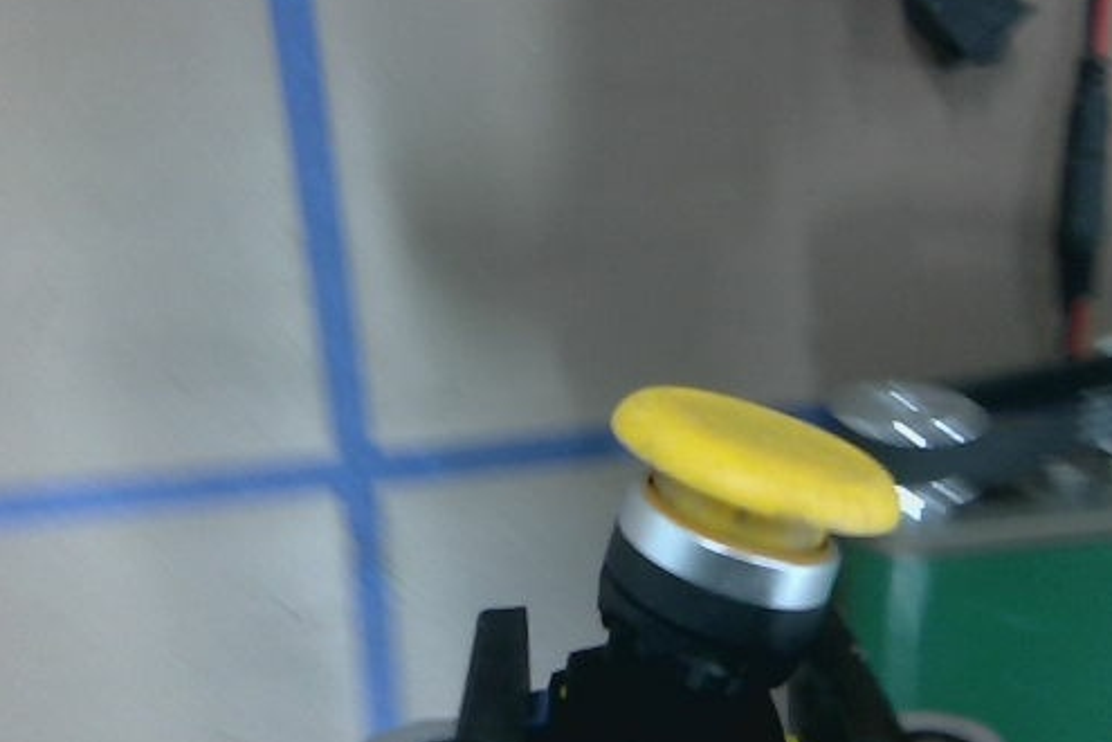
How long is the yellow-capped button please? Reply in plain English.
That's around 1.6 in.
